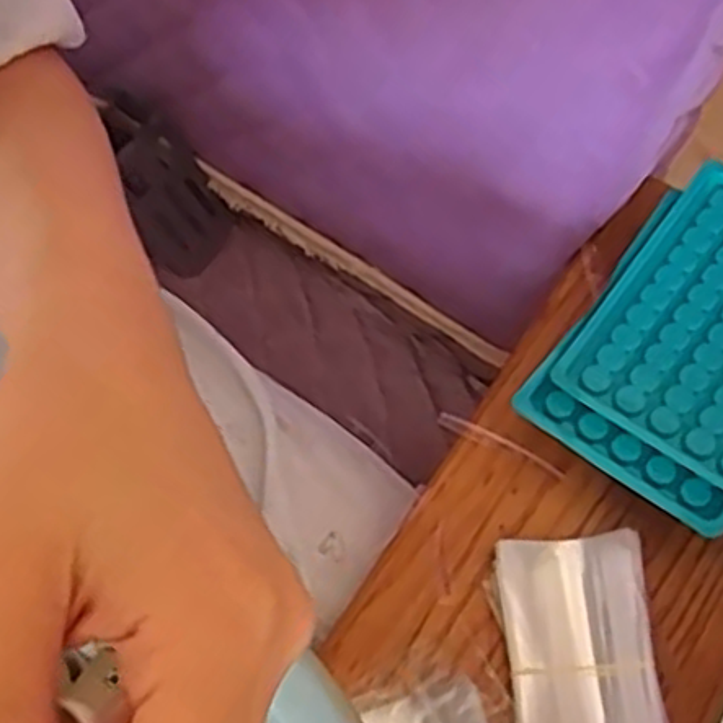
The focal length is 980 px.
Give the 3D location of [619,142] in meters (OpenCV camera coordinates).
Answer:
(0.103, -0.087, 0.407)

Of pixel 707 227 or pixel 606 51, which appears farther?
pixel 707 227

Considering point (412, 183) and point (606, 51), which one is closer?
point (606, 51)

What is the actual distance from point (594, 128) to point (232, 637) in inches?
11.99

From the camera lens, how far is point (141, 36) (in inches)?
20.15

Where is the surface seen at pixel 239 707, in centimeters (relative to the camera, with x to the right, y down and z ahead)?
(-2.0, 5.5, 15.4)

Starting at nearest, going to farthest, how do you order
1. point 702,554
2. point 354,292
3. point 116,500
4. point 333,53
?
point 116,500 → point 702,554 → point 333,53 → point 354,292

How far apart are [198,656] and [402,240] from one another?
1.286 feet

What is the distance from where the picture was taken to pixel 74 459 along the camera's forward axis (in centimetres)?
17.0

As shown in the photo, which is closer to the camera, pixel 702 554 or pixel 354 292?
pixel 702 554

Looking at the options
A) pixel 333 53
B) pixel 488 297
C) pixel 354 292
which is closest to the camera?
pixel 333 53

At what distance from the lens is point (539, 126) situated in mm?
411

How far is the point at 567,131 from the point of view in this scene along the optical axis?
16.06 inches

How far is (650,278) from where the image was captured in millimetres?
425

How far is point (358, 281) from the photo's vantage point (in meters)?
0.563

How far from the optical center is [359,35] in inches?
17.16

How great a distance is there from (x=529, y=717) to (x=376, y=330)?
0.251 m

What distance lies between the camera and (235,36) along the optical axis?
1.569 feet

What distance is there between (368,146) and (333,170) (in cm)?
3.5

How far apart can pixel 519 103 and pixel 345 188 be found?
13.2 centimetres

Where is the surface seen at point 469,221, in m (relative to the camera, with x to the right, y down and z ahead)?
(0.051, -0.066, 0.475)

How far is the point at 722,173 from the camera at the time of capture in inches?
17.31

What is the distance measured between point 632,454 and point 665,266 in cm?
8.4
